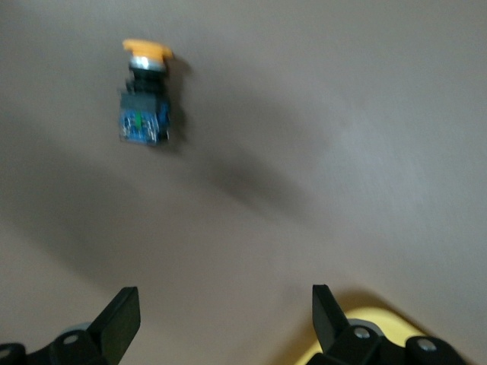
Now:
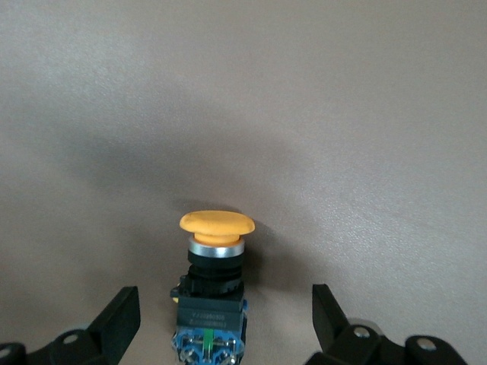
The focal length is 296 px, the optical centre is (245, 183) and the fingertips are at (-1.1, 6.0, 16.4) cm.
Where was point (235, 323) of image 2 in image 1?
[153, 108]
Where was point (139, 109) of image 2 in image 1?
out of view
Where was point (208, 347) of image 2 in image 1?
[138, 124]
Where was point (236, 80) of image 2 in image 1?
out of view
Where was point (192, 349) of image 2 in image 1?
[128, 124]
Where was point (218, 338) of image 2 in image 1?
[143, 117]
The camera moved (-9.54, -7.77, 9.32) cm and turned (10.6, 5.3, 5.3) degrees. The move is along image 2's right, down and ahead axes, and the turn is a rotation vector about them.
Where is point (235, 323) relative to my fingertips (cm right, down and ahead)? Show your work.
Match in image 1: (153, 108)
Lens distortion: small
With the camera's turn undone = (153, 108) rotated by (-10.6, -5.3, -5.3) degrees = (121, 173)
Parallax in y = 173 - 323 = -150 px
Pixels from centre = 173 - 183 = -10 px
Depth = (focal length × move down - pixels from centre × move ahead) / parallax = (296 × (-7.77) - (-10) × 9.32) / (-150) = (-2299.92 - (-93.2)) / (-150) = -2206.72 / (-150) = 14.7 cm
Right of the camera = (x - centre x) × depth / focal length = (235 - 245) × 14.7 / 296 = -0.5 cm
Down from the camera = (y - centre y) × depth / focal length = (323 - 183) × 14.7 / 296 = 7.0 cm
Offset = (right, down, depth) - fingertips = (-0.5, 7.0, 14.7) - (-1.1, 6.0, 16.4) = (0.6, 1.0, -1.7) cm
Would the fingertips close on that exact spot? yes
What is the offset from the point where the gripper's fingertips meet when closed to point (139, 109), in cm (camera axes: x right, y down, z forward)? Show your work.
Match in image 1: out of view, so can't triangulate
Depth ≈ 17.2 cm
Right of the camera = (x - centre x) × depth / focal length = (139 - 245) × 17.2 / 296 = -6.2 cm
Down from the camera = (y - centre y) × depth / focal length = (109 - 183) × 17.2 / 296 = -4.3 cm
Offset = (right, down, depth) - fingertips = (-6.2, -4.3, 17.2) - (-1.1, 6.0, 16.4) = (-5.1, -10.3, 0.8) cm
Would the fingertips close on that exact spot? no
